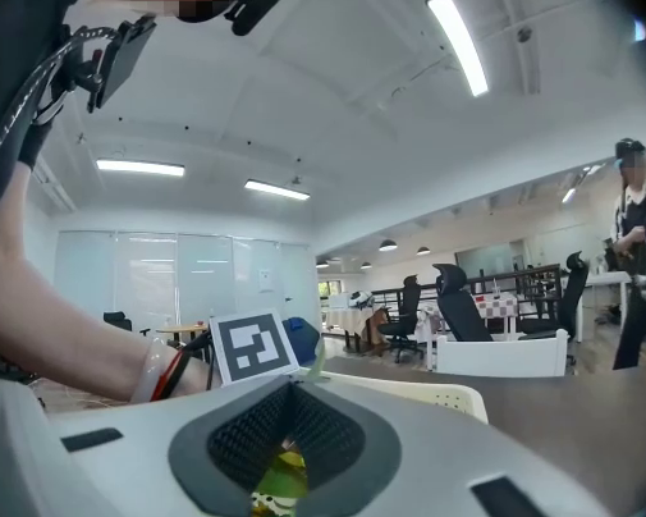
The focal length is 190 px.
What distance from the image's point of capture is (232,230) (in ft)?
12.231

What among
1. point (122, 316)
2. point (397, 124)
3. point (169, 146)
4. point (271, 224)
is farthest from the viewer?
point (271, 224)

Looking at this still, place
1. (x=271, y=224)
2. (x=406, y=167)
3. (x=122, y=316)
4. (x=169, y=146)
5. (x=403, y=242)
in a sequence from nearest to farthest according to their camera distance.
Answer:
1. (x=122, y=316)
2. (x=169, y=146)
3. (x=406, y=167)
4. (x=271, y=224)
5. (x=403, y=242)

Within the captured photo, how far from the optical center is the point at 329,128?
9.930ft

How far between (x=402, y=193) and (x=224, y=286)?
12.412 ft

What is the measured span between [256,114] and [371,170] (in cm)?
250.0

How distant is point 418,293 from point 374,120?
9.141 ft

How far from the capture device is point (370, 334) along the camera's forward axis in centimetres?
308.1

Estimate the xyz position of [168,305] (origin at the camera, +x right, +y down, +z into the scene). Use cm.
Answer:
(-265.9, 77.0, 262.0)

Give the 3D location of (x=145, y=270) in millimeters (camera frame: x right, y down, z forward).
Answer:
(-3046, 142, 2494)

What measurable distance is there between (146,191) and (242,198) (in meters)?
2.020

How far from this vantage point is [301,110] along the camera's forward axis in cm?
259.8

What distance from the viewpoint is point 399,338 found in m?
2.602

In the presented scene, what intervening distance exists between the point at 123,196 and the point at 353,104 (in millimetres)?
4309

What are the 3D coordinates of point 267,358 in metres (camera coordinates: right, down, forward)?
(-0.044, 0.083, 0.142)

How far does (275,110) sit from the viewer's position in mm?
2501

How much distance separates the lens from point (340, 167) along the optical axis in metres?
3.997

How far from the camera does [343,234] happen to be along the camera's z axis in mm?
4491

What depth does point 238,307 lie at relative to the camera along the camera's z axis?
3.428 m

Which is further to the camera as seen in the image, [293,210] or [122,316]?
[293,210]

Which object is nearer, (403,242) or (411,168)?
(411,168)

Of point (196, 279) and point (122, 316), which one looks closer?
point (122, 316)

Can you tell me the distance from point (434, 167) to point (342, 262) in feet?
11.731
